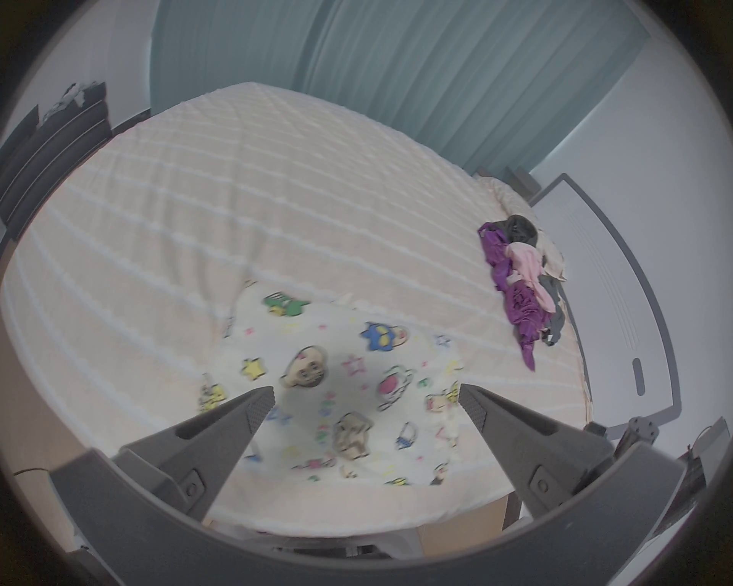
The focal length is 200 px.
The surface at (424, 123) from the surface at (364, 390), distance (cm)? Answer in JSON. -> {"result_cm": 152.3}
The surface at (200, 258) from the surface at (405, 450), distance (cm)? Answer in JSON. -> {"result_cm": 36.0}
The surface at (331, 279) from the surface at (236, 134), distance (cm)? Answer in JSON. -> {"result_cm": 50.8}
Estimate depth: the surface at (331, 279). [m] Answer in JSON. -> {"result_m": 0.296}
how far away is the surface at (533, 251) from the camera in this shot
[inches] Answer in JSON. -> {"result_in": 21.4}
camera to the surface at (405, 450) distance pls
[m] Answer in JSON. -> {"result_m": 0.185}
